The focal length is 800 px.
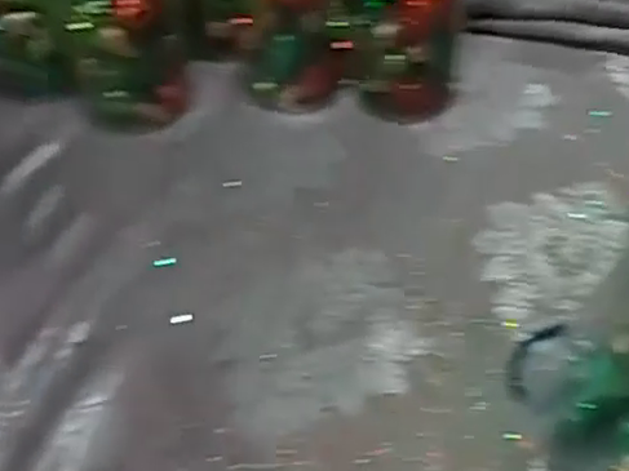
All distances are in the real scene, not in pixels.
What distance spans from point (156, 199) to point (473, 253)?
1.061 feet

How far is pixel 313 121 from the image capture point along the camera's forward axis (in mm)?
881

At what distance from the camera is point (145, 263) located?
783 mm

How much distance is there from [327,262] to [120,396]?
9.20 inches

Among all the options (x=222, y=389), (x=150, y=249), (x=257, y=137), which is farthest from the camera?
(x=257, y=137)

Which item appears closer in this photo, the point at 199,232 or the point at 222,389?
the point at 222,389

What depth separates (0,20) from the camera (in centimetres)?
86.3

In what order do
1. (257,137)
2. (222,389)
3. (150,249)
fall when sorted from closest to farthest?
(222,389), (150,249), (257,137)

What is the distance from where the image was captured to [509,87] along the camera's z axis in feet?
3.00

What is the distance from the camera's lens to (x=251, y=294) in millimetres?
776

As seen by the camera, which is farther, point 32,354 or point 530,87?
point 530,87

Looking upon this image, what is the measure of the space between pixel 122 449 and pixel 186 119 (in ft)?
1.24

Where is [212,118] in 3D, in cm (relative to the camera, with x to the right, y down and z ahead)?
(-10.9, -12.6, 89.1)

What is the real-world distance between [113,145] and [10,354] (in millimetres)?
253

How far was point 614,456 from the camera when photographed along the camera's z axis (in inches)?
22.71

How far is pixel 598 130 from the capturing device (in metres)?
0.87

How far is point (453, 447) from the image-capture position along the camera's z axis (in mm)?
624

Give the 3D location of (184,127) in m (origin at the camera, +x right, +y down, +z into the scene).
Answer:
(-0.139, -0.115, 0.887)

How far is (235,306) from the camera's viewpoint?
76.8 centimetres

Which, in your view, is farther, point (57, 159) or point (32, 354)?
point (57, 159)

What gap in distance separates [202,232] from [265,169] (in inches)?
3.92

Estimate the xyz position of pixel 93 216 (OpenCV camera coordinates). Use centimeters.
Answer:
(-21.6, -1.7, 81.2)

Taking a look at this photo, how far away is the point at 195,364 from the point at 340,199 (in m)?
0.23
